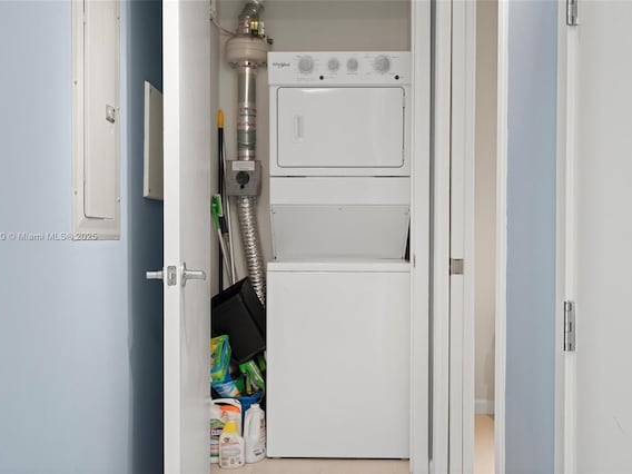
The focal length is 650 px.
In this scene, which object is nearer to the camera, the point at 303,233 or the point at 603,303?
the point at 603,303

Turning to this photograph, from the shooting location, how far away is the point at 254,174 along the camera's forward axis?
3171mm

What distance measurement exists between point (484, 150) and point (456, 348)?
5.50 feet

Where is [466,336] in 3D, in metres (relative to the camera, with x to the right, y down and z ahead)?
(0.51, 0.34, 2.20)

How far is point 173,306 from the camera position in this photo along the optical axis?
175 centimetres

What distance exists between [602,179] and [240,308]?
2251mm

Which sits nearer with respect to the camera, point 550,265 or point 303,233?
point 550,265

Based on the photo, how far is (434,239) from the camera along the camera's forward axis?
2287mm

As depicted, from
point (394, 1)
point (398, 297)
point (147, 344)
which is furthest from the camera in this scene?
point (394, 1)

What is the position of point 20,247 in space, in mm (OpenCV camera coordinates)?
(-609, 22, 1329)

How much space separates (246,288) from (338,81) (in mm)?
1033

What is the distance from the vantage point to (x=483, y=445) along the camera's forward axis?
9.96 ft

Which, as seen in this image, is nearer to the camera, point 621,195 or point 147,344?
point 621,195

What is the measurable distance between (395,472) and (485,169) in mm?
1743

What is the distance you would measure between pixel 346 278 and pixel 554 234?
1.66 meters

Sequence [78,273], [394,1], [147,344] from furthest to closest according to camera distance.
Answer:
1. [394,1]
2. [147,344]
3. [78,273]

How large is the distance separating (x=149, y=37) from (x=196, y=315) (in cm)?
101

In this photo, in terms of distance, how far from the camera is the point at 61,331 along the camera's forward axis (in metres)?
1.48

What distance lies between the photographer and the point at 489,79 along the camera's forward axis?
354 centimetres

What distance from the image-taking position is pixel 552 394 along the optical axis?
1.11 metres

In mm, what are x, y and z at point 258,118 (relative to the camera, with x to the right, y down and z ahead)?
(-301, -623, 3398)

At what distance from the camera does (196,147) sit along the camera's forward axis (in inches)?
81.9

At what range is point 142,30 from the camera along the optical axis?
7.28 ft
